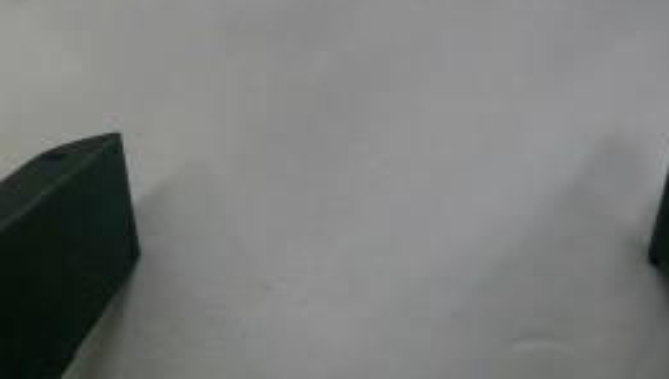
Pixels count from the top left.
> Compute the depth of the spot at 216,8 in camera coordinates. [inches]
Seen from the camera, the spot at 216,8 lies at a depth of 4.6 in.
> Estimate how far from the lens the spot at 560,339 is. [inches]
The estimated depth of the spot at 560,339 from the camera is 3.5 in.
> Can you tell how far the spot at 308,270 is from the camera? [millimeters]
Relative to the camera, the spot at 308,270 sits at a depth of 95 mm.
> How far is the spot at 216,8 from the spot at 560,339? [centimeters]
Straight-line distance, the spot at 216,8 to the spot at 560,339: 9.2 cm.
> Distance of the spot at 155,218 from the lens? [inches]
The spot at 155,218 is at a depth of 3.9 in.
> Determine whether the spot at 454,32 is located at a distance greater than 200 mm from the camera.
No.
